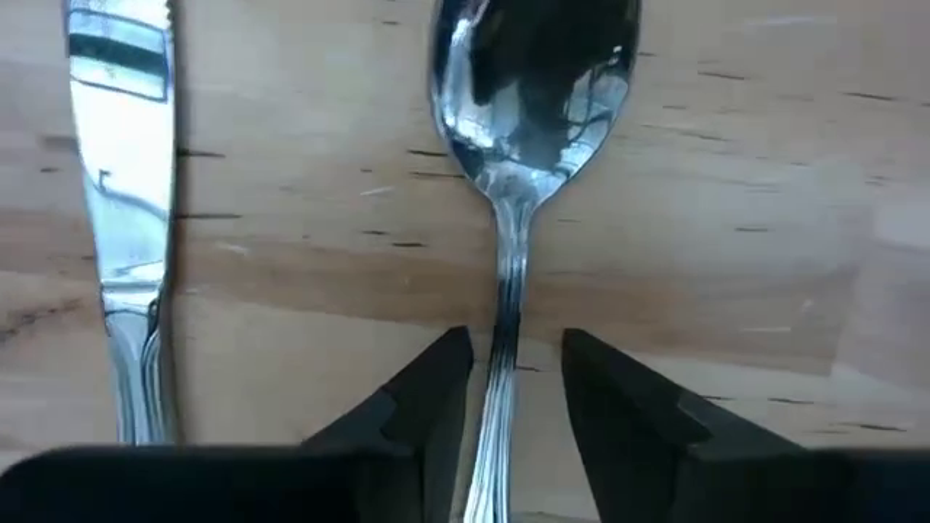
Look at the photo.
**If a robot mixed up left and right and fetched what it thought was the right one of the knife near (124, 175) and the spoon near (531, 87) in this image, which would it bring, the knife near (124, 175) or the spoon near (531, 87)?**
the knife

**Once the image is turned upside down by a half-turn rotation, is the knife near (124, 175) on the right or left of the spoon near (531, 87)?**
right

